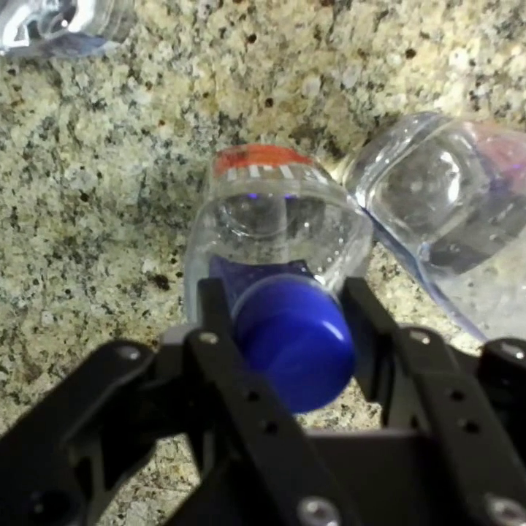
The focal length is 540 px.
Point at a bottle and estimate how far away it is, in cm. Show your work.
Position in the image: (281, 227)
Edge pixels: (185, 264), (340, 287)
Size in pixels = √((340 − 185)² + (287 − 264)²) = 157 px
Physical size ≈ 5.0 cm
Depth = focal length × physical size ÷ size in pixels = 540 × 5.0 ÷ 157 = 17.2 cm
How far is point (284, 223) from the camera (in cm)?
16.6
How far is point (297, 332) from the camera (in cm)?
12.9
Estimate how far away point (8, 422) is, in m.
0.37
